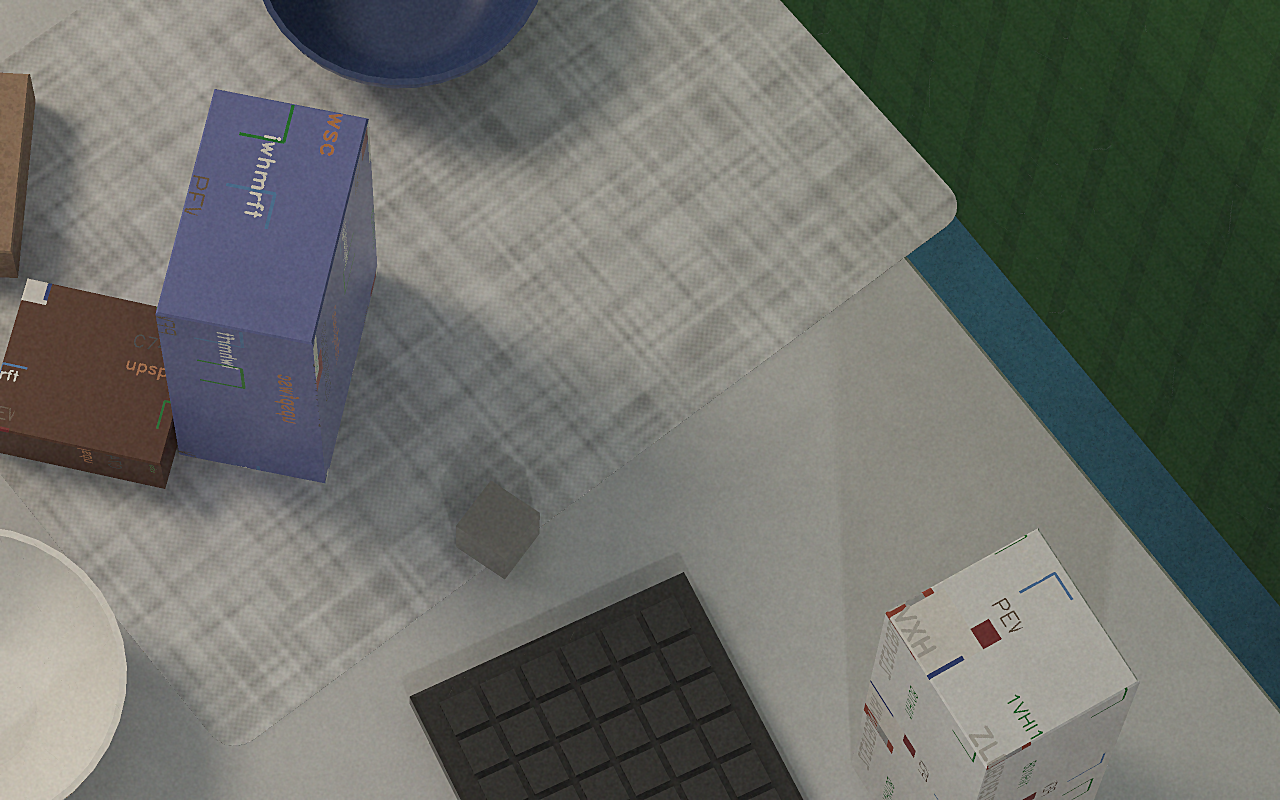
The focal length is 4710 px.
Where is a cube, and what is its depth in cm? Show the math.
Location: (497, 529)
Endpoints: (477, 560), (518, 499)
Span in the image = √((518 − 477)² + (560 − 499)²) = 73 px
True span ≈ 3.2 cm
Depth = focal length × true span ÷ span in the image = 4710 × 3.2 ÷ 73 = 206.5 cm
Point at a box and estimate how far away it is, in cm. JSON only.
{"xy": [994, 687], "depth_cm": 181.2}
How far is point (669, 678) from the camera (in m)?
2.000
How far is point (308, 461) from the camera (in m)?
2.022
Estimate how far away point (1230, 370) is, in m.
2.693
